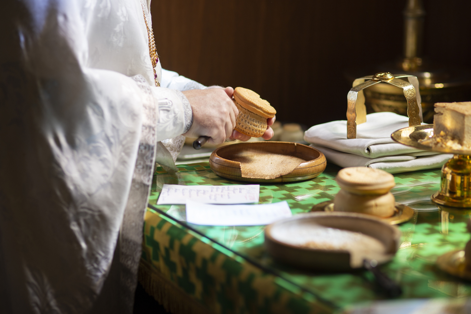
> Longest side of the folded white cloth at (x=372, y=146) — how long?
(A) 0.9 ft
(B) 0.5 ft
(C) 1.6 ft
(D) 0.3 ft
(A)
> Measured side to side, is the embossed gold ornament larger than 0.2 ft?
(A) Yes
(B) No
(A)
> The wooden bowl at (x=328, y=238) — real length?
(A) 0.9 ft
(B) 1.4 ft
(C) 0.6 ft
(C)
